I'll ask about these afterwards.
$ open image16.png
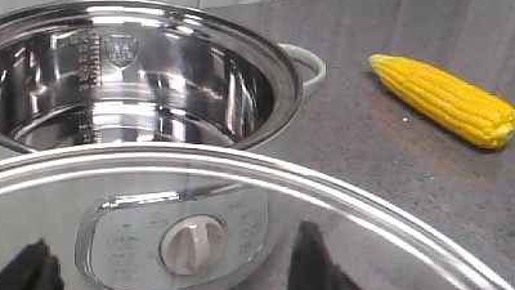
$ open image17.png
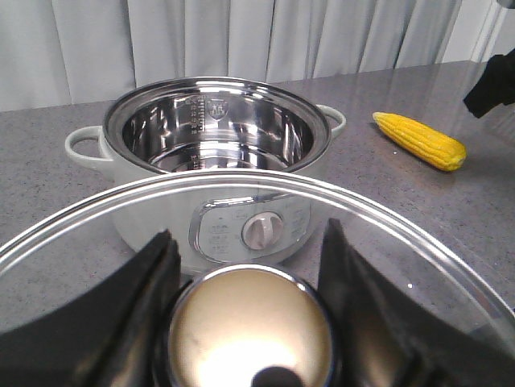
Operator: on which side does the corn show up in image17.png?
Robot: Right.
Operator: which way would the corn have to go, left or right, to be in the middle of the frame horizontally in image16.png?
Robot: Left.
